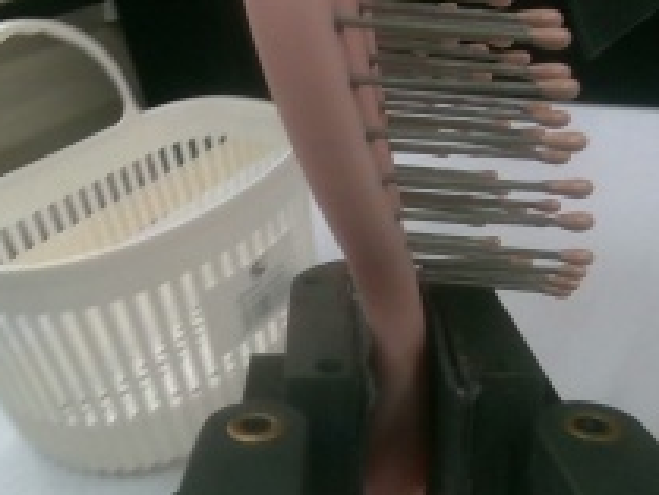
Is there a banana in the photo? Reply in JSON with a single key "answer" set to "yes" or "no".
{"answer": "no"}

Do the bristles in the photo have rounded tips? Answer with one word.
Yes

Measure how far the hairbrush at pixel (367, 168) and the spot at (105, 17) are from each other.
The distance separating the hairbrush at pixel (367, 168) and the spot at (105, 17) is roughly 161.6 centimetres.

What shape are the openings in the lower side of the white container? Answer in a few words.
Long, narrow vertical slots

